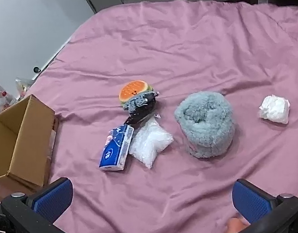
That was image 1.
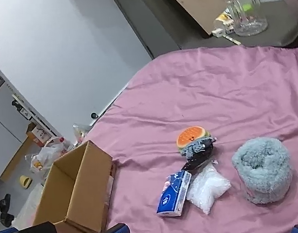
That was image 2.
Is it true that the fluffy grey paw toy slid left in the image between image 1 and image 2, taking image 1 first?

no

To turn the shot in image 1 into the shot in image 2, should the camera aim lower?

no

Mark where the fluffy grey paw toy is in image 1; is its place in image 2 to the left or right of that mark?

right

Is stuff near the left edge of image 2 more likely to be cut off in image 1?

yes

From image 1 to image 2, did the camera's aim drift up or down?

up

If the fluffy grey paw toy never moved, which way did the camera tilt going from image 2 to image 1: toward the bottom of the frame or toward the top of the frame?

toward the bottom of the frame

